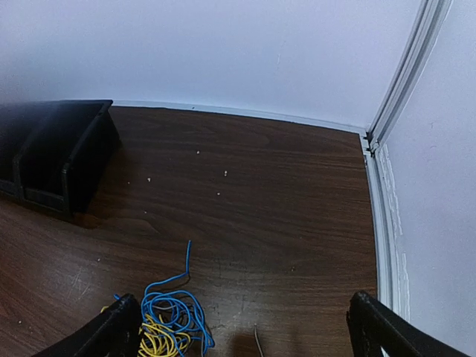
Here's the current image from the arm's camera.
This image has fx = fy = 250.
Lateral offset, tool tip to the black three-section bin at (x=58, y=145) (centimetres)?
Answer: left: 31.7 cm
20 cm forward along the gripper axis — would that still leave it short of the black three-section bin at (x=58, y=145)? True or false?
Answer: true
